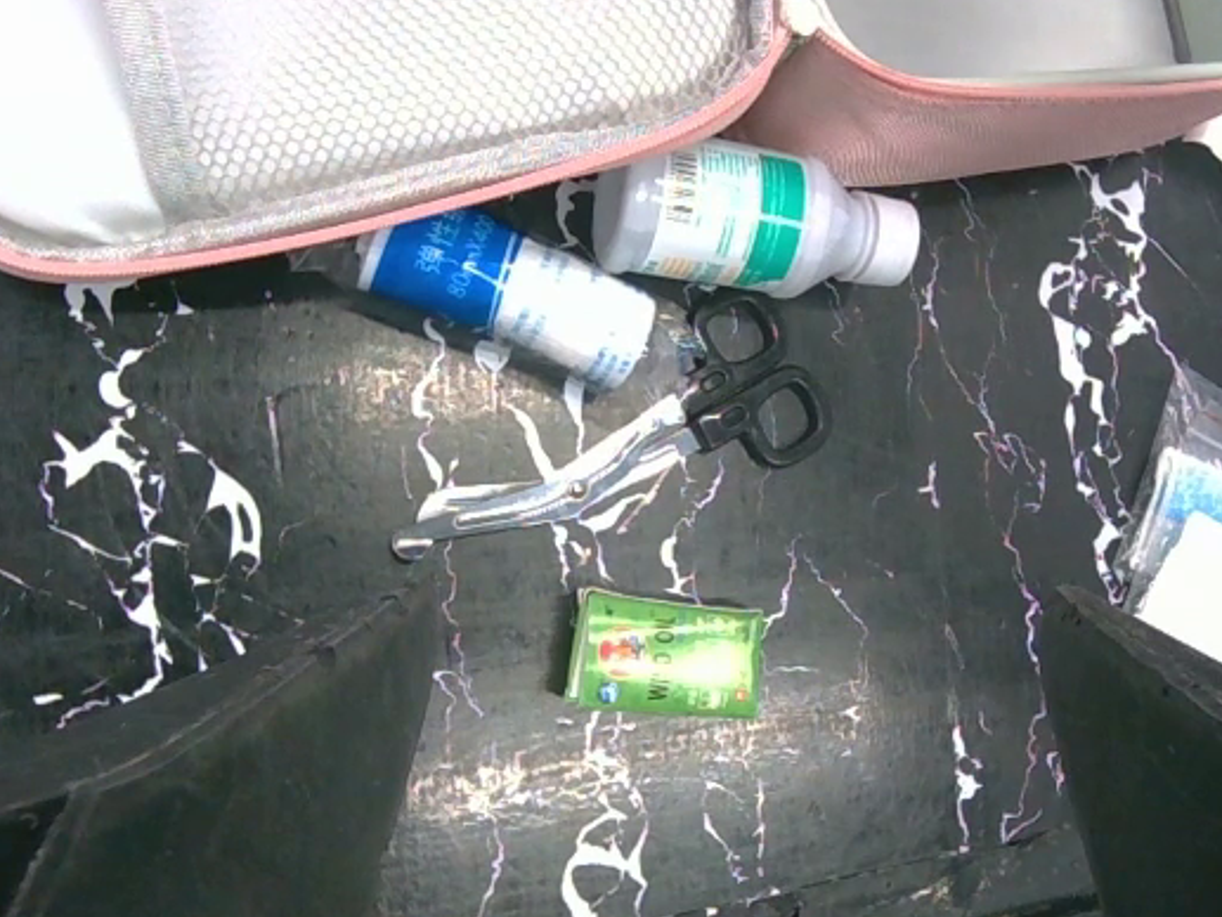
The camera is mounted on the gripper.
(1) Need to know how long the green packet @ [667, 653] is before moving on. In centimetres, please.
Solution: ~5.7cm.
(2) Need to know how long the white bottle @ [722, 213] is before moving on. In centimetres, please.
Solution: ~10.3cm.
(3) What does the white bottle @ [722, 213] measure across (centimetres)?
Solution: ~4.0cm.
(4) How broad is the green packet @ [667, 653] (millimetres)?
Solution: ~32mm.
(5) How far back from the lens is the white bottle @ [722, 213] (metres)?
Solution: ~0.298m.
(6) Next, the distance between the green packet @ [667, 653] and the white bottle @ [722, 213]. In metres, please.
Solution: ~0.131m.
